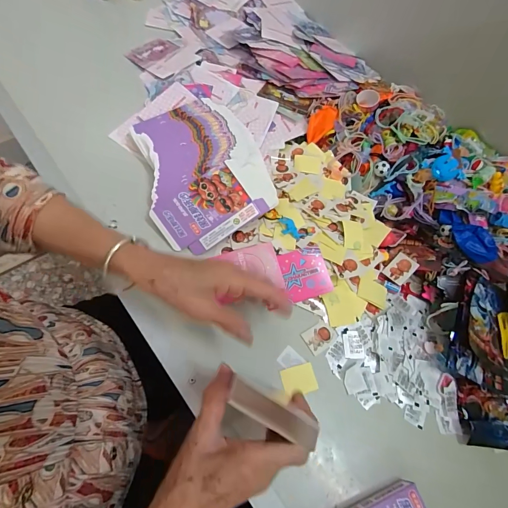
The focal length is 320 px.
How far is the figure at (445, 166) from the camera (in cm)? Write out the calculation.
Opposite edges: (443, 147), (463, 179)
Real size ≈ 5.5 cm
Apparent size = sqrt((463 - 443)^2 + (179 - 147)^2) = 38 px
Depth = focal length * real size / apparent size = 320 * 5.5 / 38 = 46.3 cm
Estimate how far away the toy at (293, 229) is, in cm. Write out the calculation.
Opposite edges: (280, 217), (302, 238)
Real size ≈ 4.0 cm
Apparent size = sqrt((302 - 280)^2 + (238 - 217)^2) = 30 px
Depth = focal length * real size / apparent size = 320 * 4.0 / 30 = 42.7 cm
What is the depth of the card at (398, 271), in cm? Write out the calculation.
Opposite edges: (409, 257), (390, 280)
Real size ≈ 4.1 cm
Apparent size = sqrt((409 - 390)^2 + (280 - 257)^2) = 30 px
Depth = focal length * real size / apparent size = 320 * 4.1 / 30 = 43.7 cm
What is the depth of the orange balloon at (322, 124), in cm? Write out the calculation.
Opposite edges: (306, 137), (338, 110)
Real size ≈ 6.7 cm
Apparent size = sqrt((338 - 306)^2 + (137 - 110)^2) = 42 px
Depth = focal length * real size / apparent size = 320 * 6.7 / 42 = 51.0 cm
